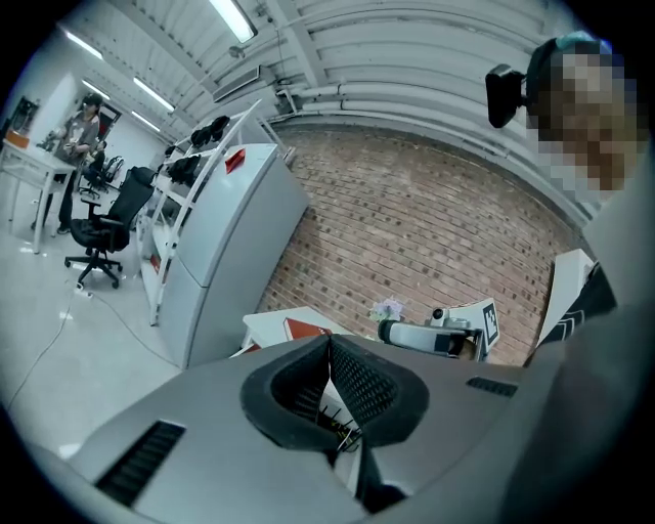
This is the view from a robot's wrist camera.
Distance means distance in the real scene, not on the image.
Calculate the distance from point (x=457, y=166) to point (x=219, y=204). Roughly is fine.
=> 188 centimeters
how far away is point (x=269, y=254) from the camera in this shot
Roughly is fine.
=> 111 centimeters
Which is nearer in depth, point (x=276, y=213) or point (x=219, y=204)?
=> point (x=219, y=204)
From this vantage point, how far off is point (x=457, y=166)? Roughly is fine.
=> 101 centimeters
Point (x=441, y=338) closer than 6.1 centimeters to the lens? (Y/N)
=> N
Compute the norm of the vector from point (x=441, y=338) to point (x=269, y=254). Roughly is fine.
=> 113 centimeters
